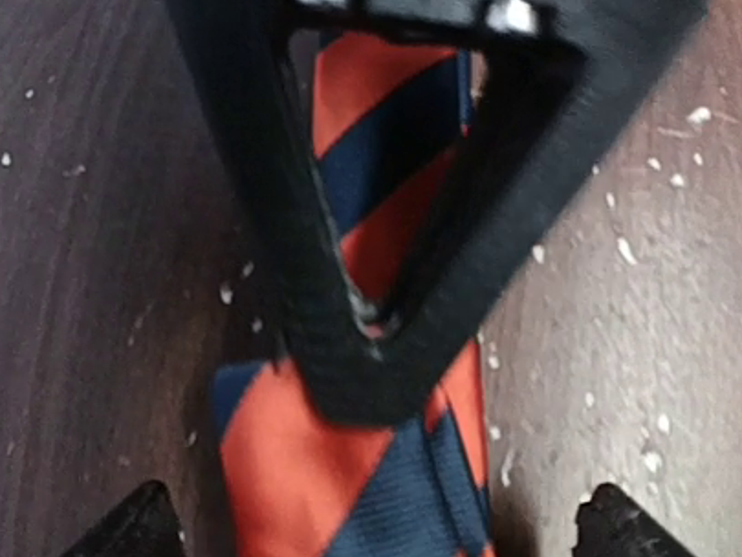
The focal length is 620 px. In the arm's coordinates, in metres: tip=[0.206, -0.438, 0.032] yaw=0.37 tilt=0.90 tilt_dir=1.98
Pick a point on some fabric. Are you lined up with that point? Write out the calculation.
Fabric: pixel (360, 523)
Going straight down, the gripper lands at: (379, 521)
Error right in the picture ≈ -0.002 m
Error up in the picture ≈ 0.000 m
Picture right, in the arm's axes = (cos(yaw), sin(yaw)) = (cos(0.37), sin(0.37)) = (0.932, 0.362)
Picture up, in the arm's axes = (-sin(yaw), cos(yaw)) = (-0.362, 0.932)
Move = error right * picture right + error up * picture up = -0.002 * (0.932, 0.362) + 0.000 * (-0.362, 0.932) = (-0.002, -0.001) m
Target = tip + move = (0.206, -0.438) + (-0.002, -0.001) = (0.204, -0.439) m
Length of the move = sqrt((-0.002)^2 + (-0.001)^2) = 0.002 m
Lined up (within 0.02 m)? 0.002 < 0.02, so yes
